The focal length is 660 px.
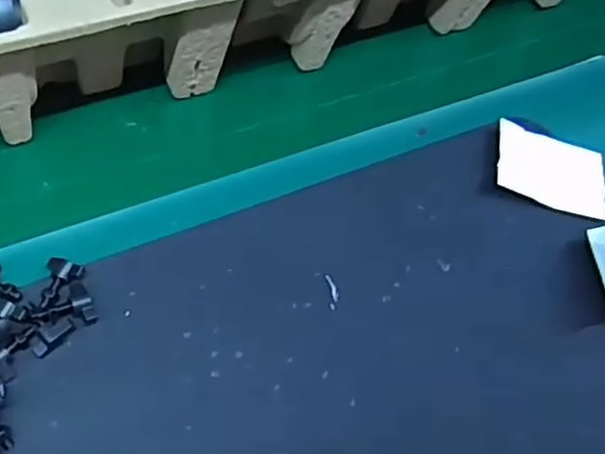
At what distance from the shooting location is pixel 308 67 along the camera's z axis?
1.673ft

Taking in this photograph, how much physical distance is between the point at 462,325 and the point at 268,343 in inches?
4.79

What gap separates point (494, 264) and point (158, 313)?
219 mm

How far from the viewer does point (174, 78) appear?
456 mm

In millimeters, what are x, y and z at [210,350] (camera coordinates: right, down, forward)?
(-55, 73, 383)

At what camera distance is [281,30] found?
1.649ft

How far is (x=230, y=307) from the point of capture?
0.40 metres

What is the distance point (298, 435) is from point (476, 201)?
20.4 cm

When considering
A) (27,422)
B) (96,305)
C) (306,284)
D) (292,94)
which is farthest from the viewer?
(292,94)

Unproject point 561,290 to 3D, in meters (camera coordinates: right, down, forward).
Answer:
(0.158, 0.040, 0.457)

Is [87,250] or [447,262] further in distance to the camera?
[447,262]

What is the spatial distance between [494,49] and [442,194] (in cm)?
21.1

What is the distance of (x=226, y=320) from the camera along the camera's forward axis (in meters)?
0.39

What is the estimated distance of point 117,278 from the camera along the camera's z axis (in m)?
0.39

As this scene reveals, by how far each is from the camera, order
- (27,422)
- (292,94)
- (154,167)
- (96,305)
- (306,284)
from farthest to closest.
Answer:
(292,94)
(154,167)
(306,284)
(96,305)
(27,422)

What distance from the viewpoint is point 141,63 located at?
466 millimetres

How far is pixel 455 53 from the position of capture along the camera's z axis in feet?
1.97

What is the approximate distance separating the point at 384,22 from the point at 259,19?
120 millimetres

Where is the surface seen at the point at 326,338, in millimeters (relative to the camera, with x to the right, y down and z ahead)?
(11, 67, 403)

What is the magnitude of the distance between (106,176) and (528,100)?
319 mm

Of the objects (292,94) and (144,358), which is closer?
(144,358)

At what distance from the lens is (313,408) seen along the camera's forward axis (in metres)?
0.39
